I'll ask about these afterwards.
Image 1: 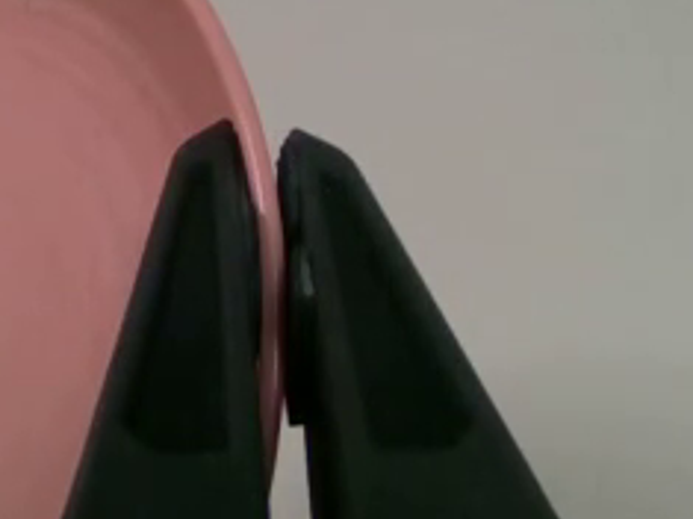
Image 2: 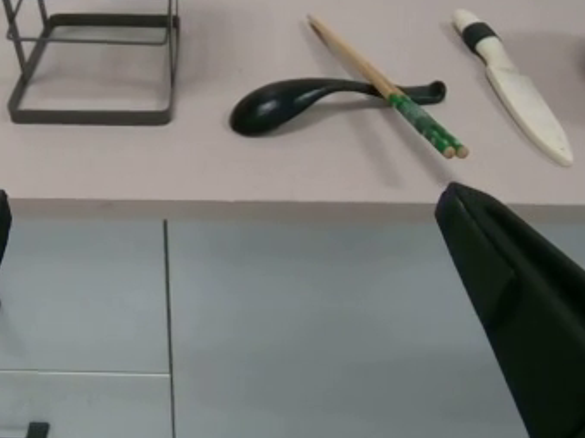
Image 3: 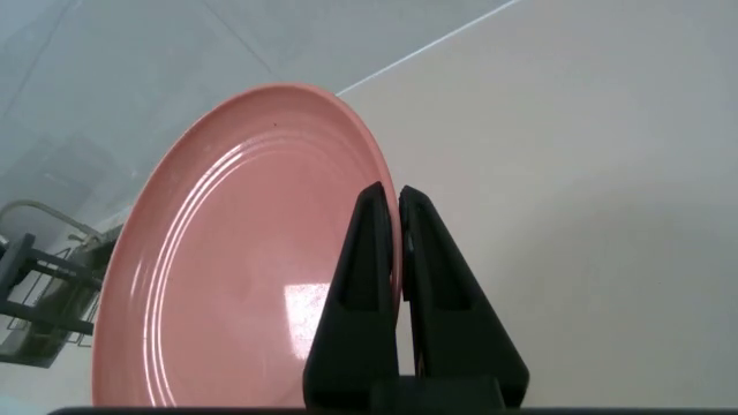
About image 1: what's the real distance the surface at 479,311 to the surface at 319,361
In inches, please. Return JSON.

{"value_in": 10.2}

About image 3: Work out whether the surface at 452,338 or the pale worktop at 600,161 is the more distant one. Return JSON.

{"value": "pale worktop at 600,161"}

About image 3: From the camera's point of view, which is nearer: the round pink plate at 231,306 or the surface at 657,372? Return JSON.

{"value": "round pink plate at 231,306"}

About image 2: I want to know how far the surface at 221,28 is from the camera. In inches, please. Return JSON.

{"value_in": 19.9}

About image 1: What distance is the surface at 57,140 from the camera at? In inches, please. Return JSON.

{"value_in": 5.7}

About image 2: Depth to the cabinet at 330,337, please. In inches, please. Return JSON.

{"value_in": 18.7}

